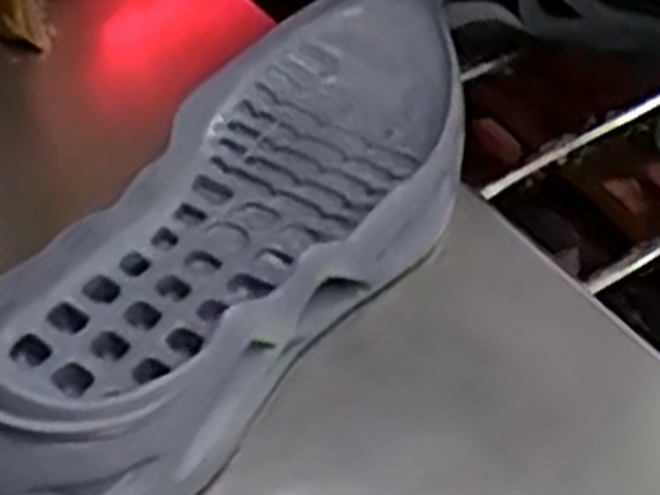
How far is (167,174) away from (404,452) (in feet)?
0.47

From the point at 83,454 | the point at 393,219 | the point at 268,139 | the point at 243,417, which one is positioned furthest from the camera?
the point at 268,139

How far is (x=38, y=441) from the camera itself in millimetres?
353

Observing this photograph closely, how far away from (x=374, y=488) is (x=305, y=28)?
216 millimetres

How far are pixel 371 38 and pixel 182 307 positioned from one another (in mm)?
168

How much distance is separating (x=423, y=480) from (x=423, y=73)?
184 mm

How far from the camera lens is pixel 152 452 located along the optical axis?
0.37 meters

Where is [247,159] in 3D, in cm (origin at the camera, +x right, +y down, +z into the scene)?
(-3.4, -3.6, 48.3)

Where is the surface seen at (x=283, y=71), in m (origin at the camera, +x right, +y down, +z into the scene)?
(-0.020, -0.076, 0.510)

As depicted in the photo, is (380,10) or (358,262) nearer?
(358,262)

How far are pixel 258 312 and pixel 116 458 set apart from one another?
71 millimetres

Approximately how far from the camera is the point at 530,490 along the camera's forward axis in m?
0.41

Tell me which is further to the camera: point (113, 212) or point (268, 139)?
point (268, 139)

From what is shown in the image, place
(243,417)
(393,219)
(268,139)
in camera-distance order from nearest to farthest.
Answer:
(243,417) < (393,219) < (268,139)

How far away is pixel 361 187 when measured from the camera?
476mm

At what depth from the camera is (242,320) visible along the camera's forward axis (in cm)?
39.2

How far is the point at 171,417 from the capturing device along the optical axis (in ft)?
1.23

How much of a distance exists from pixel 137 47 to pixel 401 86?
21.3 centimetres

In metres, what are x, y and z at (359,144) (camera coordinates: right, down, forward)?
(0.012, -0.043, 0.491)

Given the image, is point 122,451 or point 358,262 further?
point 358,262

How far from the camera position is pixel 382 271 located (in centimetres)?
44.9

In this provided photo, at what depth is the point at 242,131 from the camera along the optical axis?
19.42 inches

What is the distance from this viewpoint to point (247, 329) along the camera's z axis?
39.5 cm
